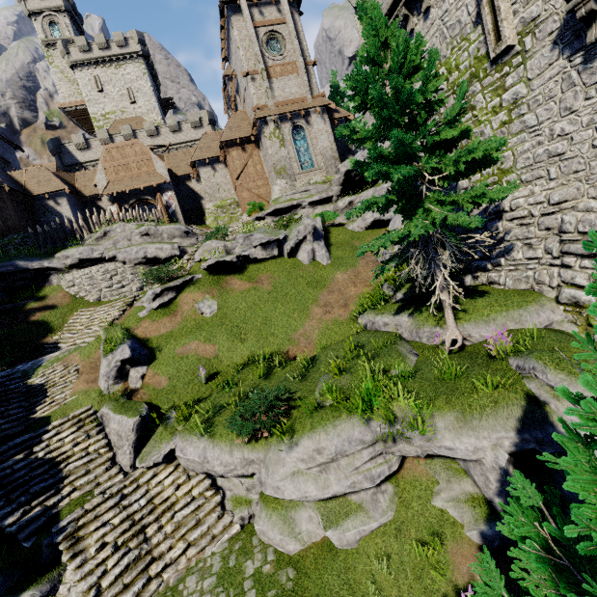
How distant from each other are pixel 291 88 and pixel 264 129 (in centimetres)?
433

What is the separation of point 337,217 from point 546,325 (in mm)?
16779

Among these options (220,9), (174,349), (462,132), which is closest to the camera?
(462,132)

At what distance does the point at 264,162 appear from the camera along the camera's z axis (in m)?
28.8

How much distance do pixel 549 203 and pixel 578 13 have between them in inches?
167

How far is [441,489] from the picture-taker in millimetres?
6881

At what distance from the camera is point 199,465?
31.3 ft

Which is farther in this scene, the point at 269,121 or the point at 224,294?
the point at 269,121

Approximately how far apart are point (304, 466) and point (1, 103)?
109943 mm

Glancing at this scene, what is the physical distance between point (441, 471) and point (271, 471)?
13.5ft

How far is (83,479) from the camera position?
34.2ft

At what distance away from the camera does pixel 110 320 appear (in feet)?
55.0

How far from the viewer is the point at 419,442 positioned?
21.8 feet

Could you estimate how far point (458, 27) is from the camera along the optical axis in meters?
10.1

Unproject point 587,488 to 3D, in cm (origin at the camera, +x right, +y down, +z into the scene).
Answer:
(158, 104, 168)

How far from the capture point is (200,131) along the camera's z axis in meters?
43.9

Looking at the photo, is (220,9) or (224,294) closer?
(224,294)

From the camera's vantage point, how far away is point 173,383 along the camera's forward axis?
43.4 ft

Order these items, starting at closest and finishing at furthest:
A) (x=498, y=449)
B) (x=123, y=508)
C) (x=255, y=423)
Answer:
1. (x=498, y=449)
2. (x=255, y=423)
3. (x=123, y=508)

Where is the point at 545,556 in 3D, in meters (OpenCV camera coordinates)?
(1.55, 1.61, 1.94)

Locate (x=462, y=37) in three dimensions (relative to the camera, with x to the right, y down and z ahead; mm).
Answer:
(5389, -8595, 10084)

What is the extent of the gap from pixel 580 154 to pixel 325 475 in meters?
10.4

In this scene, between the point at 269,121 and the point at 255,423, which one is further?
the point at 269,121
